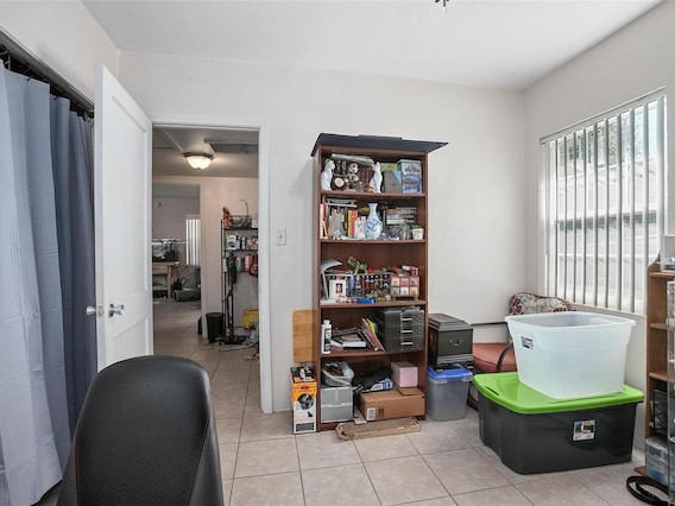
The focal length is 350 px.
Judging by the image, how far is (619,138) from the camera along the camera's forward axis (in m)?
2.32

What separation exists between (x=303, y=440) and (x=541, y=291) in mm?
2250

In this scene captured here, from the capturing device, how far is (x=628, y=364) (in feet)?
7.45

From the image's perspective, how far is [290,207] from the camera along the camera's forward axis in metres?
2.73

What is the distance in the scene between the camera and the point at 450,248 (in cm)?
304

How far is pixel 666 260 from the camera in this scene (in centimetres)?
182

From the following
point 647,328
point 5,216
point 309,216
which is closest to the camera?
point 5,216

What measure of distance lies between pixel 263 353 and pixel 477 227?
208 cm

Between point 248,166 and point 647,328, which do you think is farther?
point 248,166

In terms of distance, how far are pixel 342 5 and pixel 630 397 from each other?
275cm

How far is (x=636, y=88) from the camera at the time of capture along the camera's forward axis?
218 cm

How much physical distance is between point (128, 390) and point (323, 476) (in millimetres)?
1334

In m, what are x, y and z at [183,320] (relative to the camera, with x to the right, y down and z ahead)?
(-2.86, 1.25, 6.65)

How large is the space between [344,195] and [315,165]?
35 cm

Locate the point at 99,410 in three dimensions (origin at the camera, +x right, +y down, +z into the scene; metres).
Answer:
(-0.65, 0.43, 0.99)

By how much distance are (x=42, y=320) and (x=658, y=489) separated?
3184 millimetres

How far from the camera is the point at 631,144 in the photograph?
223cm

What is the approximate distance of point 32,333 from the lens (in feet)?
5.47

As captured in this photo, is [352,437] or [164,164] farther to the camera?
[164,164]

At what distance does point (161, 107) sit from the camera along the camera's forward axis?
2597 millimetres

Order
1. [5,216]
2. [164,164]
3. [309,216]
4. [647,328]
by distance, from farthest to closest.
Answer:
[164,164]
[309,216]
[647,328]
[5,216]

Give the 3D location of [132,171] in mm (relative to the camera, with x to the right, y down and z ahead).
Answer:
(-1264, -504, 2210)

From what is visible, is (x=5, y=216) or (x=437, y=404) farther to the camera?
(x=437, y=404)
